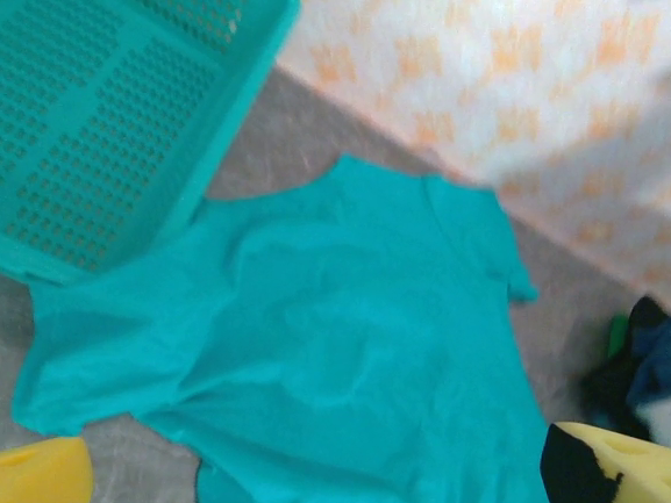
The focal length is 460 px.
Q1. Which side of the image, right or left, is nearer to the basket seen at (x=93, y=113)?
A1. Left.

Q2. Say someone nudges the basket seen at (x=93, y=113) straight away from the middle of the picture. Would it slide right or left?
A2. Left.

